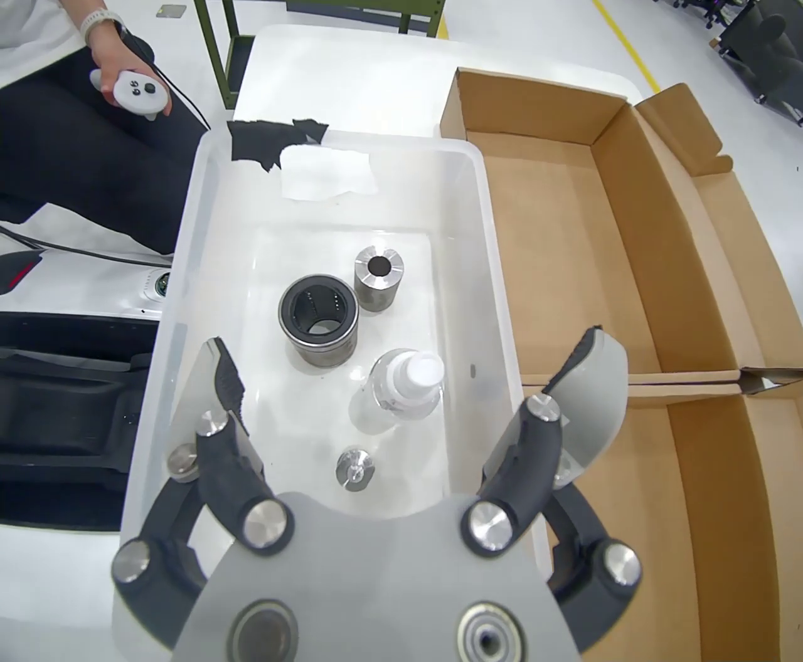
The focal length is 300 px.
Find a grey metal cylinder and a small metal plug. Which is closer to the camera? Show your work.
Grey metal cylinder: pixel (379, 280), depth ≈ 22.4 cm
Small metal plug: pixel (356, 469), depth ≈ 18.3 cm
Compare the depths: 18.3 < 22.4
Closer to the camera: small metal plug
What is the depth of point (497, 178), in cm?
33.3
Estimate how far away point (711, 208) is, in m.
0.383
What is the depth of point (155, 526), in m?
0.070
